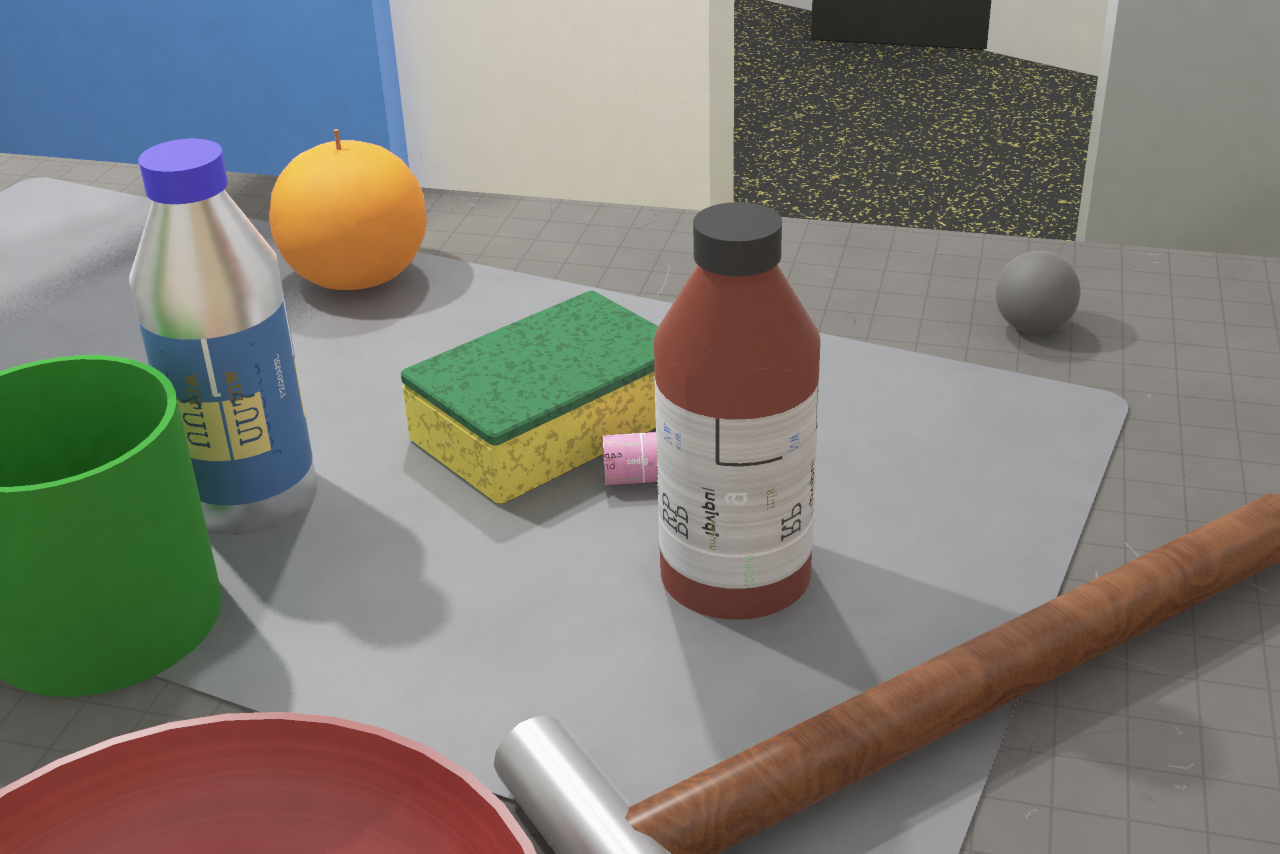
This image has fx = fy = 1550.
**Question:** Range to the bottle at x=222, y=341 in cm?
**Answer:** ~58.4 cm

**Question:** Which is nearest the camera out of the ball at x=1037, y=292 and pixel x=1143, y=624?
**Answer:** Pixel x=1143, y=624

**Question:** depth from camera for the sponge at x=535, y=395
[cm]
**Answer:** ~64.7 cm

